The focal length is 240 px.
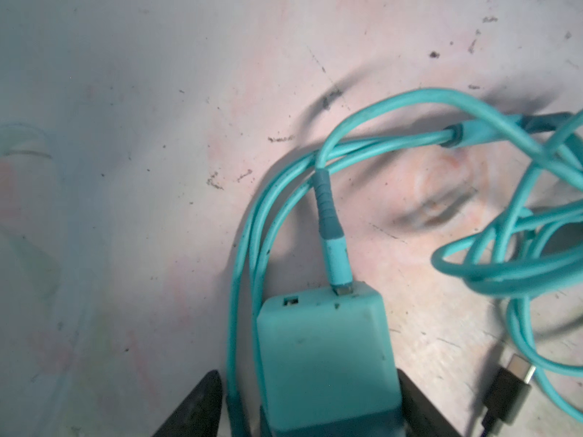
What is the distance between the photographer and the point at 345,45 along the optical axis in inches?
4.04

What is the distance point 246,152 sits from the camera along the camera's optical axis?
10.1cm

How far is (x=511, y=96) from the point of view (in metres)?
0.10

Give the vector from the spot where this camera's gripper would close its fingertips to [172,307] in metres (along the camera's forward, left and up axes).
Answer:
(0.008, 0.051, 0.025)

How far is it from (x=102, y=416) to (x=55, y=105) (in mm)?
116

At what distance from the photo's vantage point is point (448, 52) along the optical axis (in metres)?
0.10

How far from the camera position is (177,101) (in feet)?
0.34

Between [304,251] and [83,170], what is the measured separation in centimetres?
9.2

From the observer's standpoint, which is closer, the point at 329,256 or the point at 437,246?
the point at 329,256

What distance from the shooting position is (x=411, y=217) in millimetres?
97

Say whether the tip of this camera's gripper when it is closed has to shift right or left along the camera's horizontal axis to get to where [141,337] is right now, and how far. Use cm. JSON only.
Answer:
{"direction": "left", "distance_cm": 6.3}

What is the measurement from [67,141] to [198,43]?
0.205 feet

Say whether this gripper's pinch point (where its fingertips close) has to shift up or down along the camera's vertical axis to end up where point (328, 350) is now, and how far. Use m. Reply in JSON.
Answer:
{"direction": "up", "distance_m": 0.023}

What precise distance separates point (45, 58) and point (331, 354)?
148 millimetres

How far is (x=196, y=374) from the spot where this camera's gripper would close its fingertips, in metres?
0.04

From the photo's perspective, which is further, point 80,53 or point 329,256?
point 80,53

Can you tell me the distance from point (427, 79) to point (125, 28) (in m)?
0.12

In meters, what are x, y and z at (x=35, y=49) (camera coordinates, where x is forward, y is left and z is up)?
(0.106, 0.099, 0.061)

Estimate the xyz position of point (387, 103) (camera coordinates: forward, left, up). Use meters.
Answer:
(0.091, -0.035, 0.039)

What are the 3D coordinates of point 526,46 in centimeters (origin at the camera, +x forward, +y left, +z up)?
(10.1, -9.5, 6.5)

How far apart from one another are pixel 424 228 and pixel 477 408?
0.07 metres

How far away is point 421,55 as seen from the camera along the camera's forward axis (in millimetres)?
102

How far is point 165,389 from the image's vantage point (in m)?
0.10

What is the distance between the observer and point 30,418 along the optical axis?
0.10 meters
